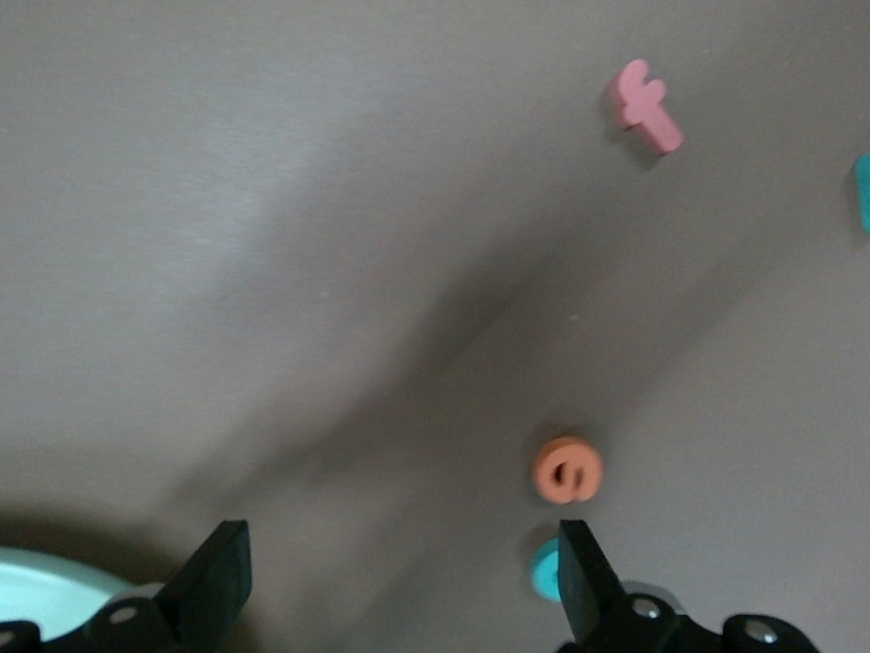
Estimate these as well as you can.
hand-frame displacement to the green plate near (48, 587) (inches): left: 4.7; down: 0.9; forward: 0.3
